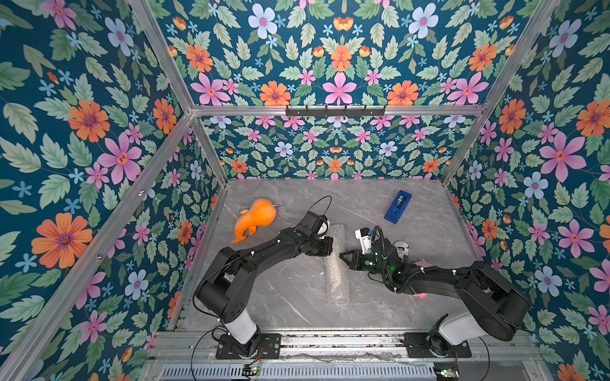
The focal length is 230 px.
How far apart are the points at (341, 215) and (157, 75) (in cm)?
87.4
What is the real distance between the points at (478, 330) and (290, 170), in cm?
97.7
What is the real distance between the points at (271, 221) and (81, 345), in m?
0.640
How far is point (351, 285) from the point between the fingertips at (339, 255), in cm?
13.0
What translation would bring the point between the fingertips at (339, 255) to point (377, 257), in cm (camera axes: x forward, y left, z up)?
-16.1, -10.2, 2.9
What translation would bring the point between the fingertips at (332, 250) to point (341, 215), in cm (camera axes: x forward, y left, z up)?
20.5, -4.8, 12.4
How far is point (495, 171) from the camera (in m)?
0.924
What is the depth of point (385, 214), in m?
1.084
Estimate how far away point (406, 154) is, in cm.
114.6
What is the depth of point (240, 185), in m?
1.223
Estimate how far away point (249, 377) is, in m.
0.708
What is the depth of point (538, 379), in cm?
69.9
